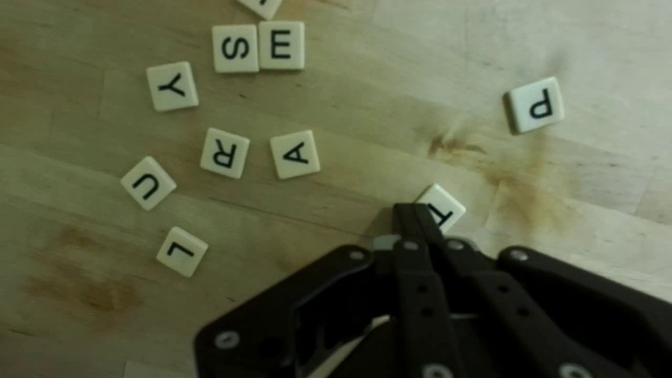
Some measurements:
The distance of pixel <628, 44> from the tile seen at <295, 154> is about 0.143 metres.
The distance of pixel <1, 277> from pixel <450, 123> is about 0.231 metres.
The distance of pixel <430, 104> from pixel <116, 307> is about 0.181 metres.
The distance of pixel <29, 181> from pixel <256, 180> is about 0.109 metres.
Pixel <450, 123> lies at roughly 0.166 metres from the camera.
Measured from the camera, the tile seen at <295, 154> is 0.169 metres away.
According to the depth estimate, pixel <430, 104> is 0.165 metres from the camera.
